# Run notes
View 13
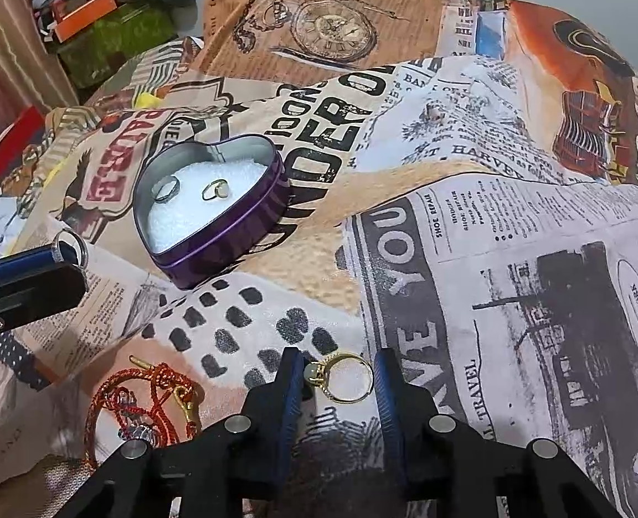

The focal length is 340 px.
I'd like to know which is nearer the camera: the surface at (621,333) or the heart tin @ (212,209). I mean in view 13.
The surface at (621,333)
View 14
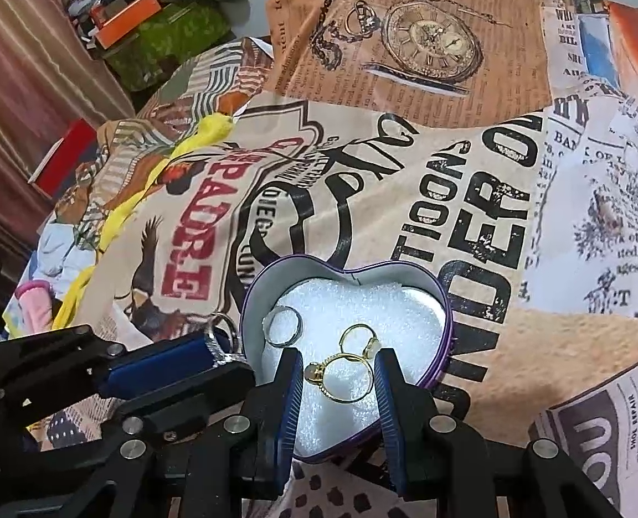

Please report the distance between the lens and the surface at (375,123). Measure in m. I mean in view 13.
Approximately 0.241 m
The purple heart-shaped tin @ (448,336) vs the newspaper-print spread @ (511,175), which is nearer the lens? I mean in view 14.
The purple heart-shaped tin
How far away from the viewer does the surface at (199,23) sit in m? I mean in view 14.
Approximately 1.179 m
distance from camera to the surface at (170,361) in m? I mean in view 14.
Approximately 0.121 m
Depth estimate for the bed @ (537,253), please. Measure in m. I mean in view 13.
Approximately 0.141 m
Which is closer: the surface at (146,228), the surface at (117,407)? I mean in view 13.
The surface at (117,407)
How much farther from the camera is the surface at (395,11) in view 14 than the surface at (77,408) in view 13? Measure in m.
0.226 m
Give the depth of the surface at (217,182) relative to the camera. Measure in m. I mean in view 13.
Approximately 0.206 m
